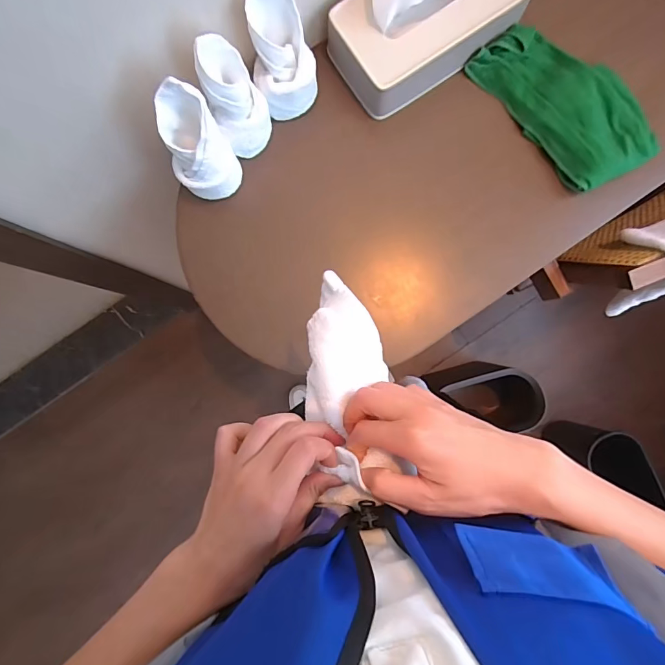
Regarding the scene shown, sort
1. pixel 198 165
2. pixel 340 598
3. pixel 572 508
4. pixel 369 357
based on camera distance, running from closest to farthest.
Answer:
pixel 340 598
pixel 572 508
pixel 369 357
pixel 198 165

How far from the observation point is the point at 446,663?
15.5 centimetres

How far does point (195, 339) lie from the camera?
147.9 cm

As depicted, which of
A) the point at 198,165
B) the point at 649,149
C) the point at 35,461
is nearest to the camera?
the point at 198,165

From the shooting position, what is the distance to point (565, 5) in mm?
648

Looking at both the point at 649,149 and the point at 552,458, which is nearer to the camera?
the point at 552,458

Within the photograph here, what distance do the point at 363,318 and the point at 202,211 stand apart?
401 mm

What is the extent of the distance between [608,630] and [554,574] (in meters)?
0.029

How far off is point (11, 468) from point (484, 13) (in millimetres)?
1848

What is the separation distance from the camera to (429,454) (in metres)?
0.265

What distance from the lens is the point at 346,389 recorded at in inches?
12.31

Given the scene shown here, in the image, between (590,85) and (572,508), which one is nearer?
(572,508)

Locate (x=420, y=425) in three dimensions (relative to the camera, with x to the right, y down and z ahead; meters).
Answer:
(0.057, 0.060, 0.272)

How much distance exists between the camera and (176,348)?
4.866 feet

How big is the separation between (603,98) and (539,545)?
0.617 metres

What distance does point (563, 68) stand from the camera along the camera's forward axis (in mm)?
599

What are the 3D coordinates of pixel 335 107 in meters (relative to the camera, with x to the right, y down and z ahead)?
(0.004, -0.332, 0.622)

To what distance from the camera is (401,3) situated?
0.540 m

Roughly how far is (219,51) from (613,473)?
4.240ft

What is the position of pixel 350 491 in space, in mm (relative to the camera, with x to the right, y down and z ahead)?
(14, 118, 313)

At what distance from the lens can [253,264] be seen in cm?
63.0

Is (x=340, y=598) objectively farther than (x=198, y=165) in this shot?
No

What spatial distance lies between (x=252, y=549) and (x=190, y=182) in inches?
18.43
